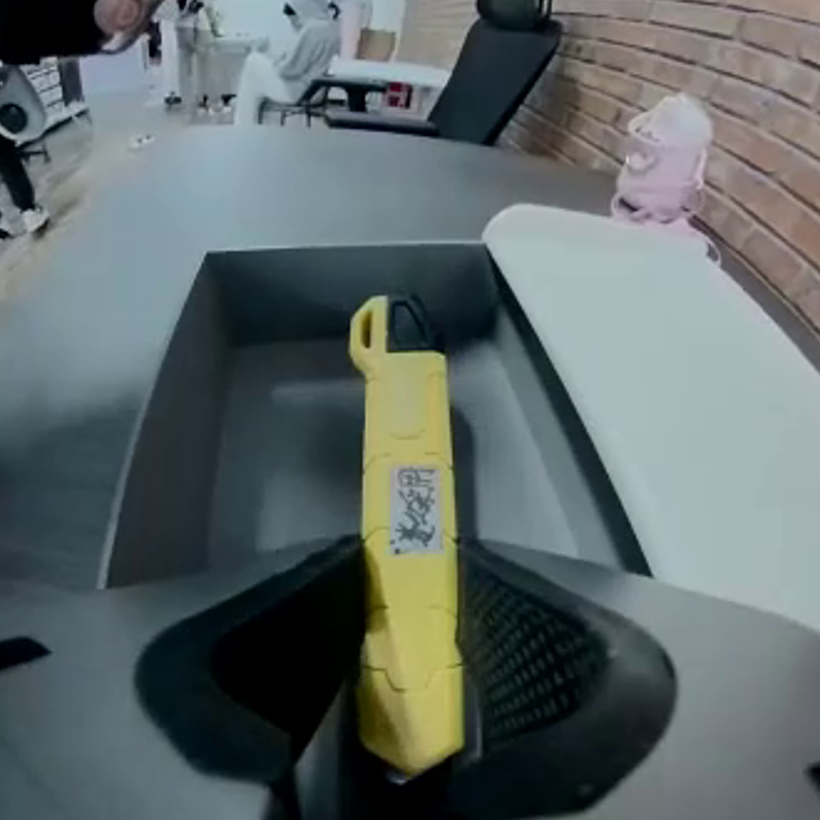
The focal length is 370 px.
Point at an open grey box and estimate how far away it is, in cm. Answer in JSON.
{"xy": [165, 438], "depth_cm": 10.1}
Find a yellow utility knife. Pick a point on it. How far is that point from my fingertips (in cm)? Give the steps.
Where the fingertips would meet: at (393, 532), depth ≈ 10.7 cm
Yellow utility knife: at (403, 463), depth ≈ 10.9 cm
Ahead = object depth − fingertip depth = 10.9 − 10.7 = 0.2 cm
Right of the fingertips ≈ 0.3 cm
Down from the fingertips ≈ -2.1 cm
Total distance = √(ahead² + right² + down²) = √(0.2² + 0.3² + (-2.1)²) = 2.1 cm
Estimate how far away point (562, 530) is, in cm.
13.2
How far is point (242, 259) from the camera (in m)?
0.151
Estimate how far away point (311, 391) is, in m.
0.168
